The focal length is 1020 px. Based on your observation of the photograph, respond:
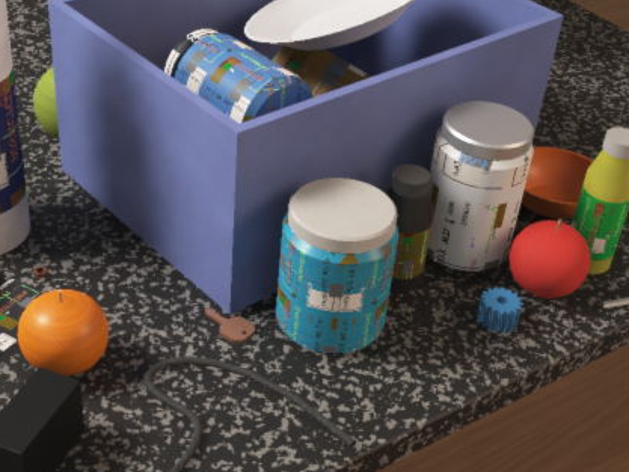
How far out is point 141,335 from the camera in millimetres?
793

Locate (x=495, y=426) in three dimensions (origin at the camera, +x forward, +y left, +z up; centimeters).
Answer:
(181.9, -32.6, -34.3)

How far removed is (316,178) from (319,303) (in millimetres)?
108

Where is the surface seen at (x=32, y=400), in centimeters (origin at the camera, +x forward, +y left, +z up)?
(66.0, 18.3, -10.7)

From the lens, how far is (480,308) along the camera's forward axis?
83.3 cm

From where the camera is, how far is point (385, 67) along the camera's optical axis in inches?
44.46

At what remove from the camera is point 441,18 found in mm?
1042

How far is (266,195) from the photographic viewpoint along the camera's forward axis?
77.7 cm

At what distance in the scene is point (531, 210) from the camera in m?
0.965

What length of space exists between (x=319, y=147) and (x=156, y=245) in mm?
181

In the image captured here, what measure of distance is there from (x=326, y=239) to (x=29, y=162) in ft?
1.252

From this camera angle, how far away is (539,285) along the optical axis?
84.4 cm

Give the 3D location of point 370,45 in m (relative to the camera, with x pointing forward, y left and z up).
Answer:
(1.136, -0.062, 0.211)

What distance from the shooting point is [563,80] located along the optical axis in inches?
47.69

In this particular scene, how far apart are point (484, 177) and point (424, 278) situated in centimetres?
10.9

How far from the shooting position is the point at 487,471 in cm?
173.1
